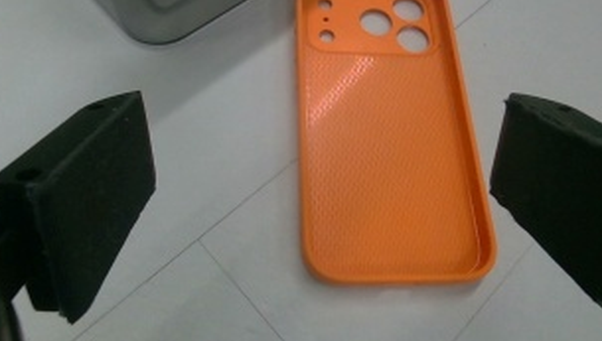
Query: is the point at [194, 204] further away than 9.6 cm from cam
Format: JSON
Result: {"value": true}
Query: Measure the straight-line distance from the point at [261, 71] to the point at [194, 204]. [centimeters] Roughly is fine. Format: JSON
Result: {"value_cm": 7}
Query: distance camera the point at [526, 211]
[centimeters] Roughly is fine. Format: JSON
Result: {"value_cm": 9}
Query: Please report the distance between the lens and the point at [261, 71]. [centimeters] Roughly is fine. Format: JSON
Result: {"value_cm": 20}
